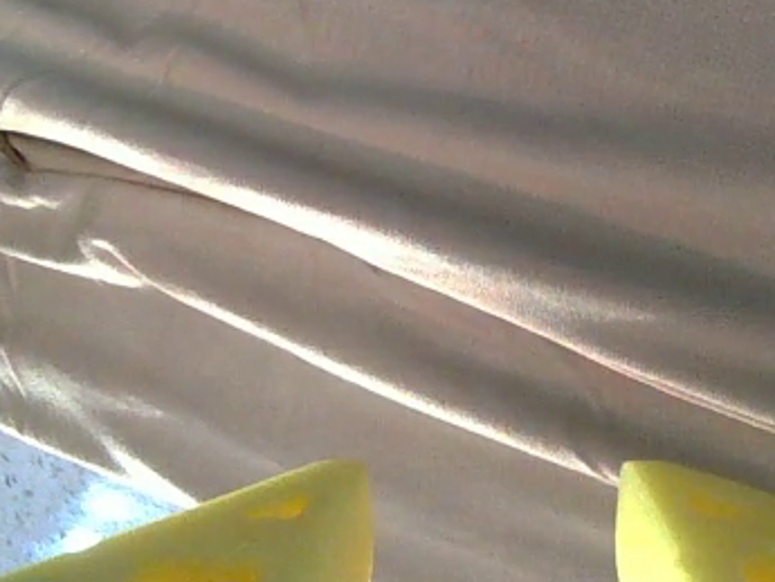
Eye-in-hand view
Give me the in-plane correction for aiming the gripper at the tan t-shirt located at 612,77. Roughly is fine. right: 1 in; up: 1 in
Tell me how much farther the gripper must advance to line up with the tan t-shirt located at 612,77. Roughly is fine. roughly 4 in
